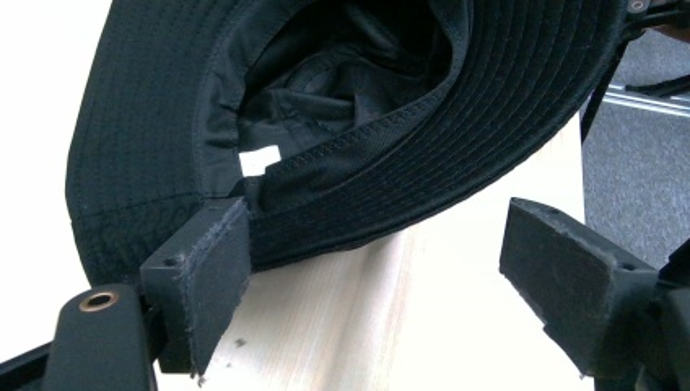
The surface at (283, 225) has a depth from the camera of 7.0 in.
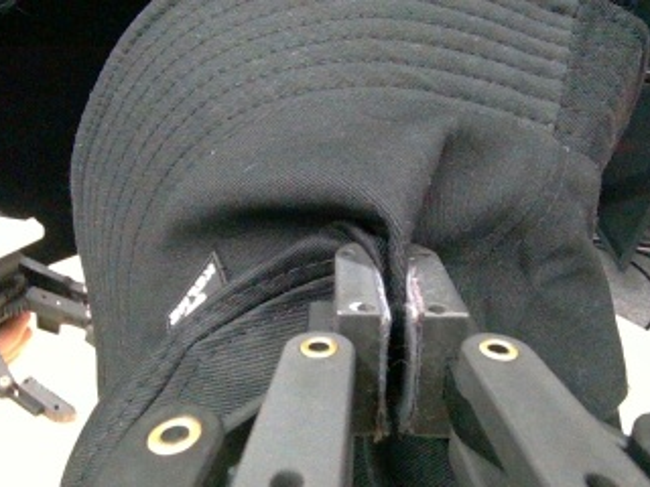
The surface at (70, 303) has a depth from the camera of 13.4 in.
